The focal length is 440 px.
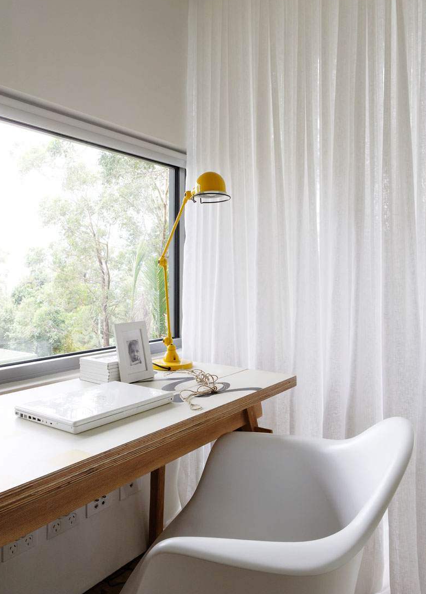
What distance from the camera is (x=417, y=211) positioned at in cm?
144

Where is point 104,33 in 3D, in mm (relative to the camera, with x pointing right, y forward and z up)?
(-428, 1726, 1042)

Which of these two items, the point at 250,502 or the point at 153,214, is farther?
the point at 153,214

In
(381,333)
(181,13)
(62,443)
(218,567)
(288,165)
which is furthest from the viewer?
(181,13)

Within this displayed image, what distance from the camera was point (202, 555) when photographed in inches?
26.5

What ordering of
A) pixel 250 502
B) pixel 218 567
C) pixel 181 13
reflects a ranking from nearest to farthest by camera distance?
pixel 218 567 → pixel 250 502 → pixel 181 13

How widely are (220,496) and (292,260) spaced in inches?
37.3

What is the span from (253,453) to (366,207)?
3.03ft

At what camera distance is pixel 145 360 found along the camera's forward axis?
4.76 ft

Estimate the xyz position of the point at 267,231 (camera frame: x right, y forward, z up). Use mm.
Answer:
(224, 1807, 272)

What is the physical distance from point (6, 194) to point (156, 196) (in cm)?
78

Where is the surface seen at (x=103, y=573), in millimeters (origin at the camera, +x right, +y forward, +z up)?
(-419, 1667, -1060)

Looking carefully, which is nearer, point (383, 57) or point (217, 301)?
point (383, 57)

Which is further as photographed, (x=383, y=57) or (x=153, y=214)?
(x=153, y=214)

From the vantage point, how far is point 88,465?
826mm

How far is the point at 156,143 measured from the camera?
203cm

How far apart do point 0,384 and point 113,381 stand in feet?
1.34

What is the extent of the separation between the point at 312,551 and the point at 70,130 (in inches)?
62.4

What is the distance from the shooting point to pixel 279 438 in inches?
47.4

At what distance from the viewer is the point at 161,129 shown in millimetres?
1999

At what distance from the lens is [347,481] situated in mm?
1026

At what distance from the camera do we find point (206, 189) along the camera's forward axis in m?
1.54

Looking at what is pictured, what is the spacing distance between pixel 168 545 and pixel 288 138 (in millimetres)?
1515
